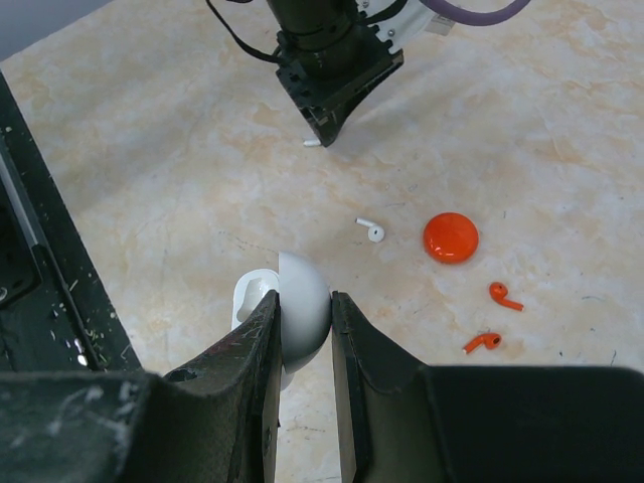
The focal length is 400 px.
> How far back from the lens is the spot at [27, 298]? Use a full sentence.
The spot at [27, 298] has a depth from the camera of 0.395 metres.
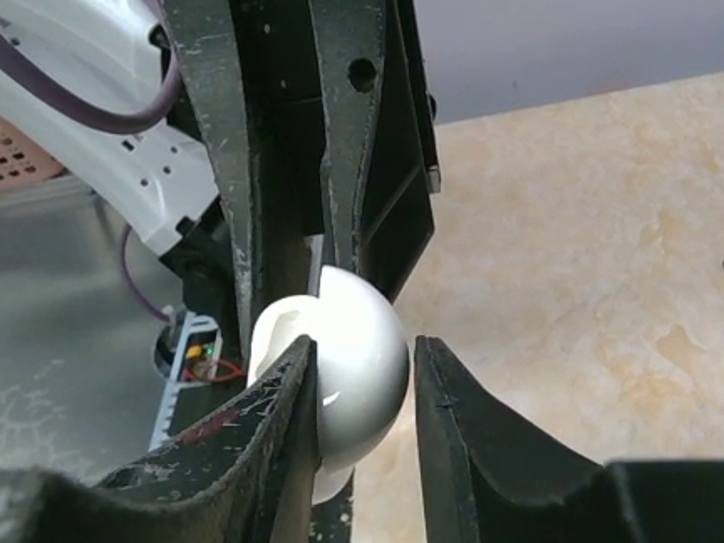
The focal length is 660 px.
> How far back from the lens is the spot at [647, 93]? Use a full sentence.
The spot at [647, 93] has a depth from the camera of 0.665 metres.
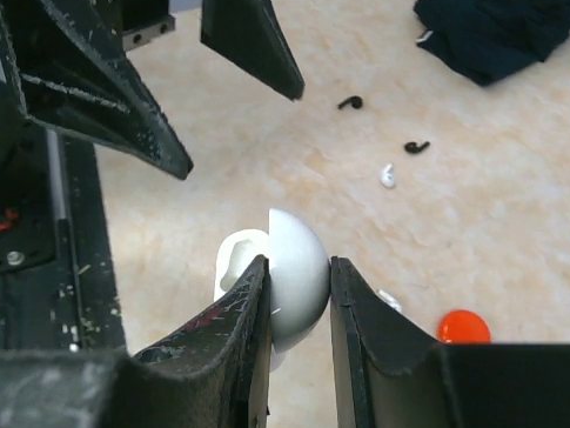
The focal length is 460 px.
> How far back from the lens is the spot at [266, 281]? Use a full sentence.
The spot at [266, 281] has a depth from the camera of 0.127 metres.
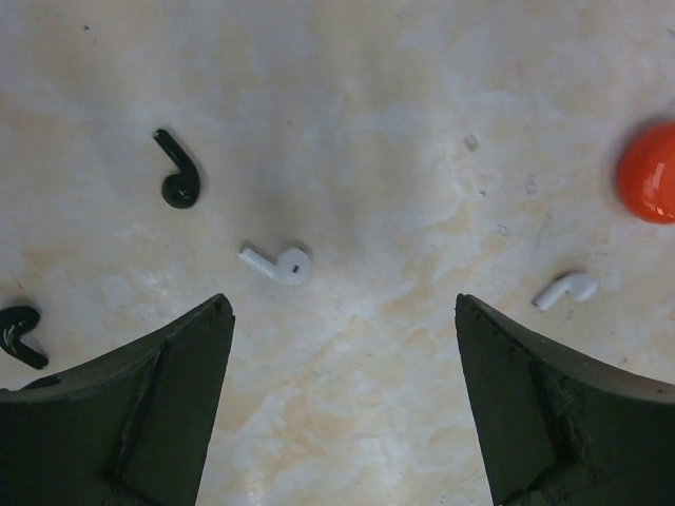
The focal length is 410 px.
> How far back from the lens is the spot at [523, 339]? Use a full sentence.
The spot at [523, 339] has a depth from the camera of 0.101 metres.
